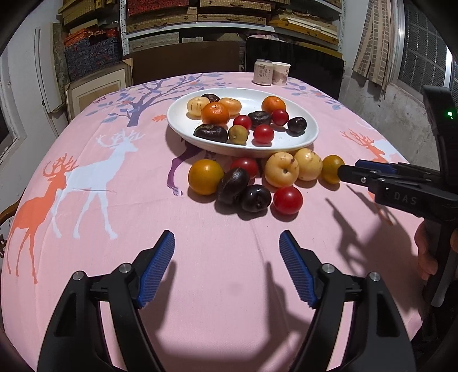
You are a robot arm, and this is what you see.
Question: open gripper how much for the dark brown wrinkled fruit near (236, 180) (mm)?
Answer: approx. 22 mm

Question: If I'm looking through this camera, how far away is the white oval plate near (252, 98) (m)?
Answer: approx. 0.355 m

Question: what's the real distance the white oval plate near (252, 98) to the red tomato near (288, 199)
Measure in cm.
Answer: approx. 28.7 cm

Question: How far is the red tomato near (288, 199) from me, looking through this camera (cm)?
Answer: approx. 16.1 cm

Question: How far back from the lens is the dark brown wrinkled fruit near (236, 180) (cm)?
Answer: approx. 16.2 cm

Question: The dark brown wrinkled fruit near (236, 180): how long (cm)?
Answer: approx. 3.8 cm

